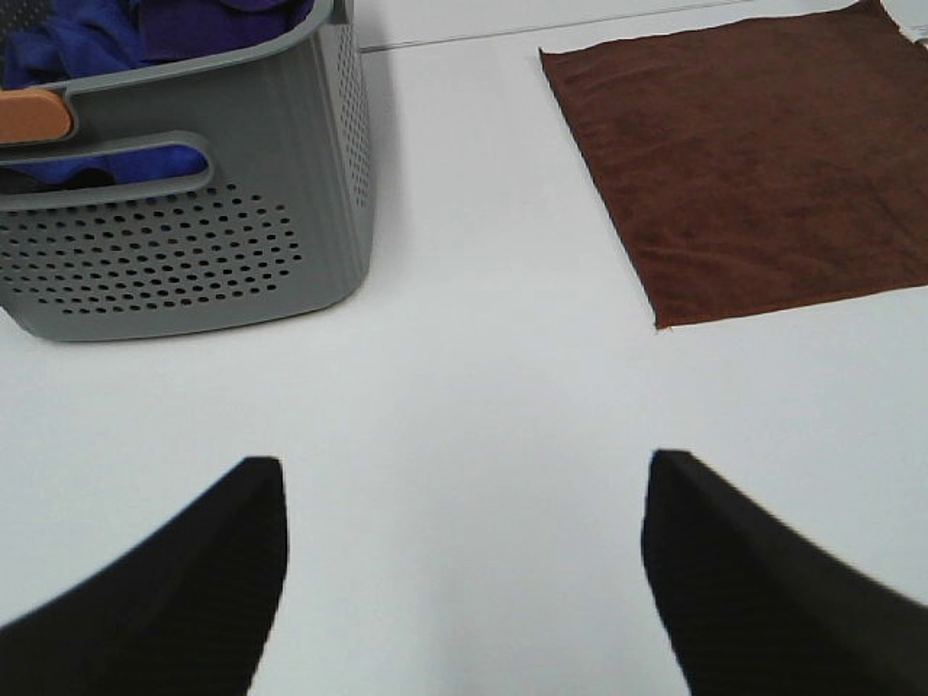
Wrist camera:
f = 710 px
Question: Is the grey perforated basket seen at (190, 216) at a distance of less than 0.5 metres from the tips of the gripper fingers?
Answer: yes

